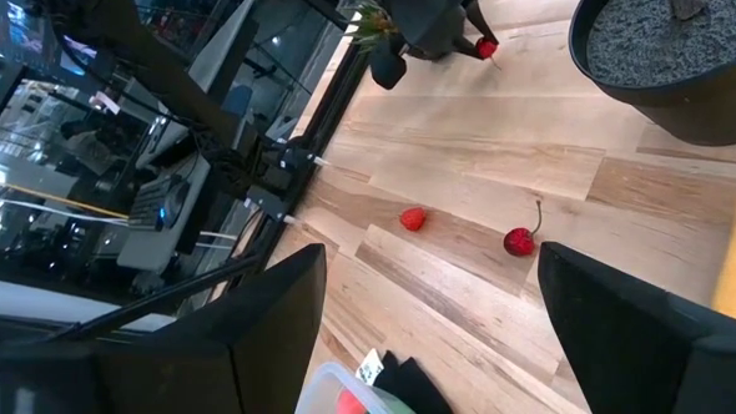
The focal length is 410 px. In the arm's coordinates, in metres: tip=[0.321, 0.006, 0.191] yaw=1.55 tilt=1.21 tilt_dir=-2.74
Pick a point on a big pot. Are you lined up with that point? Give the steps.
Big pot: at (722, 107)
Where the gripper would land if lowered vertically: (695, 379)
Offset right in the image ≈ 0.076 m
Offset up in the image ≈ 0.108 m
Image right, in the arm's axes = (cos(yaw), sin(yaw)) = (cos(1.55), sin(1.55)) = (0.021, 1.000)
Image up, in the arm's axes = (-sin(yaw), cos(yaw)) = (-1.000, 0.021)
Move = offset right × image right + offset up × image up = 0.076 × (0.021, 1.000) + 0.108 × (-1.000, 0.021) = (-0.106, 0.078) m
New position = tip + move = (0.321, 0.006) + (-0.106, 0.078) = (0.215, 0.084) m
Distance to move = √((-0.106)² + 0.078²) = 0.132 m
Lined up (within 0.02 m)? 0.132 ≥ 0.02, so no
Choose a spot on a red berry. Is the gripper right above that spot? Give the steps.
Red berry: at (412, 218)
Where the gripper would land if lowered vertically: (695, 379)
Offset right in the image ≈ -0.183 m
Offset up in the image ≈ 0.179 m
Image right, in the arm's axes = (cos(yaw), sin(yaw)) = (cos(1.55), sin(1.55)) = (0.021, 1.000)
Image up, in the arm's axes = (-sin(yaw), cos(yaw)) = (-1.000, 0.021)
Move = offset right × image right + offset up × image up = -0.183 × (0.021, 1.000) + 0.179 × (-1.000, 0.021) = (-0.183, -0.179) m
New position = tip + move = (0.321, 0.006) + (-0.183, -0.179) = (0.138, -0.173) m
Distance to move = √((-0.183)² + (-0.179)²) = 0.256 m
Lined up (within 0.02 m)? 0.256 ≥ 0.02, so no
